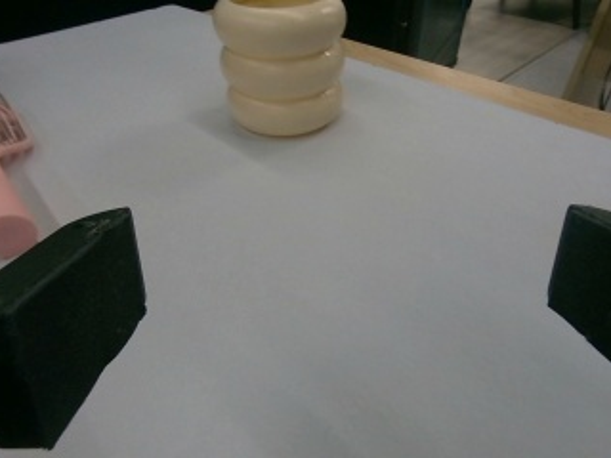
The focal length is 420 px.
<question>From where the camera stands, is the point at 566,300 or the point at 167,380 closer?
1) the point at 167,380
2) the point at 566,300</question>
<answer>2)</answer>
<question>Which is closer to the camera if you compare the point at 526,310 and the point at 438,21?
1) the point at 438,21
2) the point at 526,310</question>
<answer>2)</answer>
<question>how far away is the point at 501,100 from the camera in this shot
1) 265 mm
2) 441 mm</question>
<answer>2)</answer>
